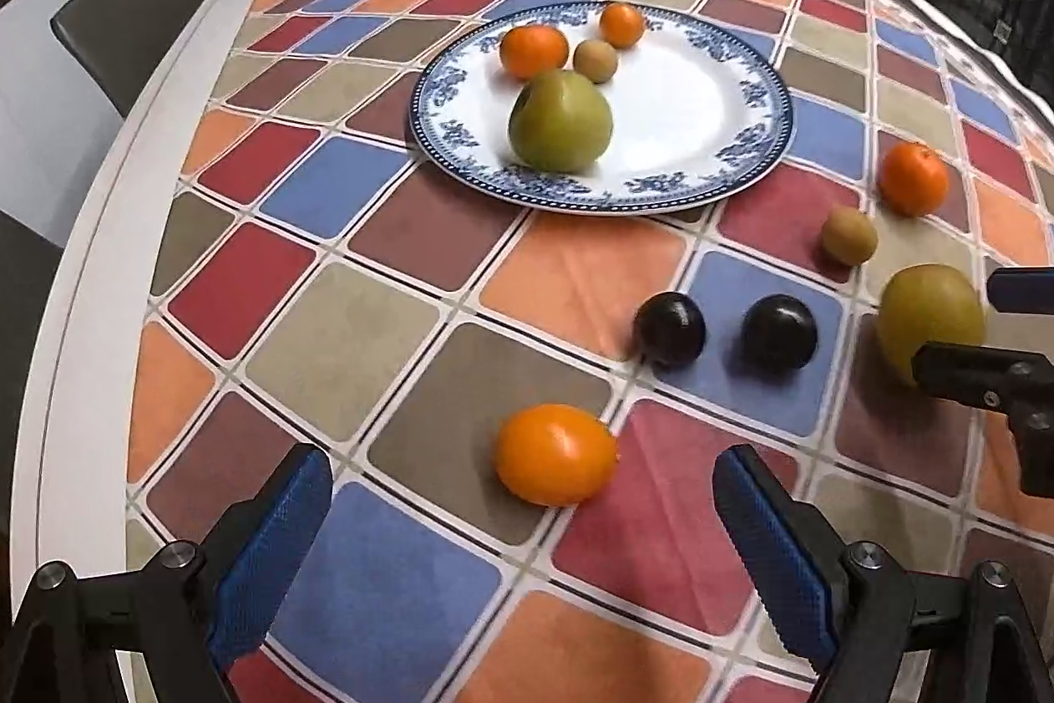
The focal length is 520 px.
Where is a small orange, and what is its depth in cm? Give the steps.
Position in the image: (555, 454)
Edge pixels: (492, 455), (618, 455)
Span in the image = 618 - 492 = 126 px
Physical span ~ 3.8 cm
Distance from the camera = focal length * physical span / span in the image = 520 * 3.8 / 126 = 15.7 cm
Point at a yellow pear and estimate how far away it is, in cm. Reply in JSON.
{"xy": [931, 318], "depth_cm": 13.8}
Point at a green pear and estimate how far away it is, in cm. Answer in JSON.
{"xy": [559, 122], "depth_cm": 20.7}
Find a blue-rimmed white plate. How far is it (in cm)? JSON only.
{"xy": [704, 118], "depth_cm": 25.7}
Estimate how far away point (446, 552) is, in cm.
15.4
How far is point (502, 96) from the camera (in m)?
0.281
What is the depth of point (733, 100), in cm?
25.9
